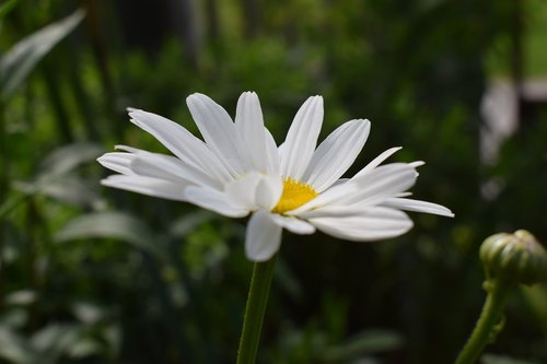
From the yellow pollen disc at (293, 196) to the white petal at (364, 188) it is 3.0 cm.
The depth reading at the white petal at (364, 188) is 27.1 cm.
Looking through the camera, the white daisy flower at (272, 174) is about 30.4 cm away.
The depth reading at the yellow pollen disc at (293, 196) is 29.7 cm.
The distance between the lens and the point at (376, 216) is 25.7 cm.
